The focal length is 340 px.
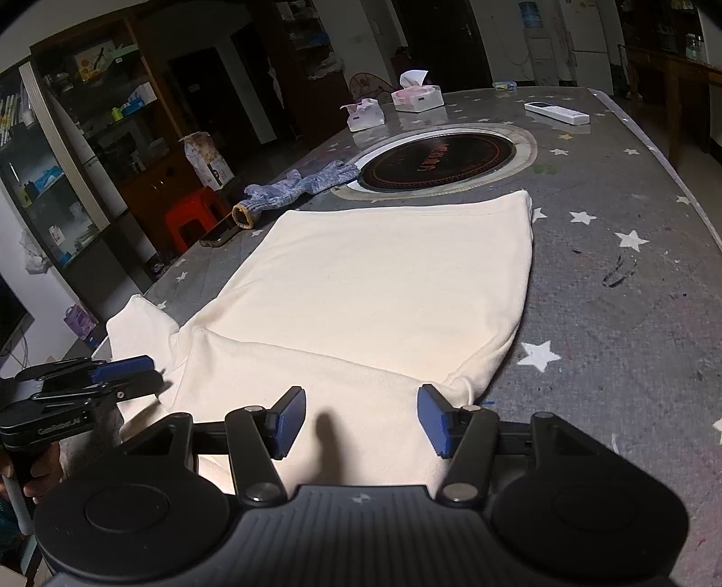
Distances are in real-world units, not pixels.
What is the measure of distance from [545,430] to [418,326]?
137mm

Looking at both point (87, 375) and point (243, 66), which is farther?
point (243, 66)

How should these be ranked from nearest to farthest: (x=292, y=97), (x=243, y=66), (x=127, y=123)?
(x=127, y=123), (x=292, y=97), (x=243, y=66)

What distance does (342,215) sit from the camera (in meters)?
0.356

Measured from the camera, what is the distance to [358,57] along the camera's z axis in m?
3.215

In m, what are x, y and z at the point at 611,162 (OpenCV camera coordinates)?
(0.307, -0.184, 0.295)

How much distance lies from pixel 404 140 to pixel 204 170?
1.884m

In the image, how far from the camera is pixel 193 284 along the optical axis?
392mm

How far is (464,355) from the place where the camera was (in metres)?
0.180

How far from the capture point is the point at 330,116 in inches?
135.42

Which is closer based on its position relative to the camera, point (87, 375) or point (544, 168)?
point (87, 375)

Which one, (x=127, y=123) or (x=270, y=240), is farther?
(x=127, y=123)

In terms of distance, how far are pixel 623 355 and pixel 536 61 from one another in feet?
15.518

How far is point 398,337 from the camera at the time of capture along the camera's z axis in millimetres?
208

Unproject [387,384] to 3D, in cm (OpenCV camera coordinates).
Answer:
(1.5, 4.0, 18.3)

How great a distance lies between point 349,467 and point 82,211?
6.016 feet

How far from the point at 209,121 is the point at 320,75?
5.524 feet

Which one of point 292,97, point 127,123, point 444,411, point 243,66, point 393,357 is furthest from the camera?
point 243,66

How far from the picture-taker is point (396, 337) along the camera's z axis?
20.8 centimetres

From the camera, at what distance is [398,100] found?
73.2 cm

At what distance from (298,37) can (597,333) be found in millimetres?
4149

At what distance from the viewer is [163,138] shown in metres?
1.888

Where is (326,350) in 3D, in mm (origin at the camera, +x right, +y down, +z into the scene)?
(-23, 25, 221)
